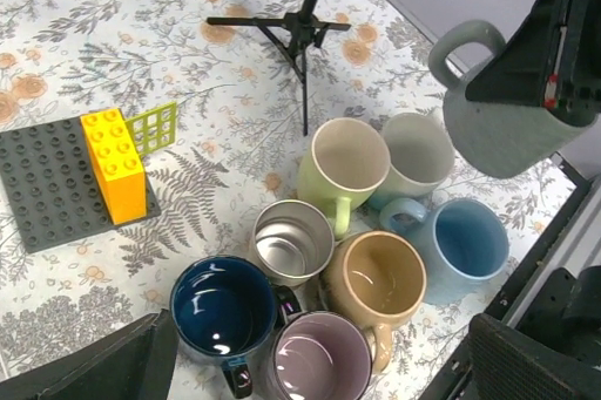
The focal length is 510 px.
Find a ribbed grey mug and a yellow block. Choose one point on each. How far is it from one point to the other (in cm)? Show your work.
Ribbed grey mug: pixel (505, 135), depth ≈ 39.9 cm
Yellow block: pixel (117, 168), depth ≈ 41.0 cm
Gap in the image plane ≈ 31.3 cm
Depth gap = 41.0 - 39.9 = 1.1 cm
Distance = √(gap in the image plane² + depth gap²) = √(31.3² + 1.1²) = 31.3 cm
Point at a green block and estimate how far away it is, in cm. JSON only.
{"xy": [153, 126], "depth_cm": 48.1}
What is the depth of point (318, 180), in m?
0.48
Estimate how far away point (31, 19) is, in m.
0.55
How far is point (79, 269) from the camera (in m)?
0.48
